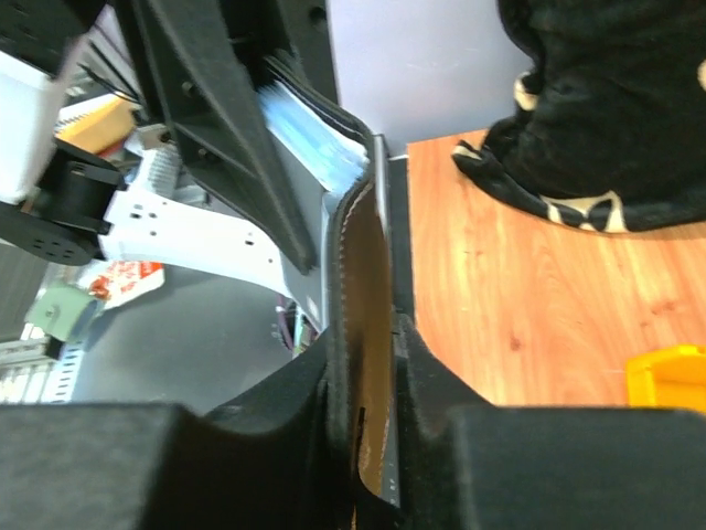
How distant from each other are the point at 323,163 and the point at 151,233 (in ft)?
1.176

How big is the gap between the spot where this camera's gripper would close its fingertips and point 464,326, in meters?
0.437

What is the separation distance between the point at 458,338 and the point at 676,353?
8.94 inches

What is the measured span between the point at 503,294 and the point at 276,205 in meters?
0.458

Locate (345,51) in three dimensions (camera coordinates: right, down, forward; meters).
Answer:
(-0.009, -0.288, 0.640)

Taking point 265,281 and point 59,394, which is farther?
point 59,394

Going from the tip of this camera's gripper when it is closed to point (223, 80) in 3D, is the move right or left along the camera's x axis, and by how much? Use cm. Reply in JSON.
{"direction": "left", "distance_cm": 4.7}

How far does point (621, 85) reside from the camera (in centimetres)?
43.3

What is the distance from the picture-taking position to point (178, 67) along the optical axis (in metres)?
0.174

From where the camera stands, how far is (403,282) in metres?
0.625

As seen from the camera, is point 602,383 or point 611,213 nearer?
point 602,383

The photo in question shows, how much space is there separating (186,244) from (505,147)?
0.404 m

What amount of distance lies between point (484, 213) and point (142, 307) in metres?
0.519

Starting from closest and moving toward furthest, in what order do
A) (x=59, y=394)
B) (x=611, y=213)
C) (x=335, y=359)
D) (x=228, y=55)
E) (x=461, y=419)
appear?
1. (x=461, y=419)
2. (x=335, y=359)
3. (x=228, y=55)
4. (x=611, y=213)
5. (x=59, y=394)

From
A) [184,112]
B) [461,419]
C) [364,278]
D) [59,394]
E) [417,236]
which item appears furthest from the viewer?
[59,394]

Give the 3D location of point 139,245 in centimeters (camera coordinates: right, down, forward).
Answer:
(-19.6, -1.8, 45.5)

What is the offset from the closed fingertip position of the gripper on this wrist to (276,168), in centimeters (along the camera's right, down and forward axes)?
(-3.2, -5.0, 0.9)

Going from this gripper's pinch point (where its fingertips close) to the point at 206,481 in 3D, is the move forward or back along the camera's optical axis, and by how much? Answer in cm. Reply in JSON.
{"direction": "back", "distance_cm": 10.9}

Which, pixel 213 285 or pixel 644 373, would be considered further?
pixel 213 285

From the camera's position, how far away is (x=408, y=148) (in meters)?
0.732

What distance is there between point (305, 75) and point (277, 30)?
0.018m

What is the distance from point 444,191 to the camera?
671 mm

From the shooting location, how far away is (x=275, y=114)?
15.8 centimetres

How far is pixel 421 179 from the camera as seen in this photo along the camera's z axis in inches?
27.35

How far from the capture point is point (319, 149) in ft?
0.481

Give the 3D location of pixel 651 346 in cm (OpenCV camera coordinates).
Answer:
(32.1, 8.7, 48.3)

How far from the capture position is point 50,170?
435 millimetres
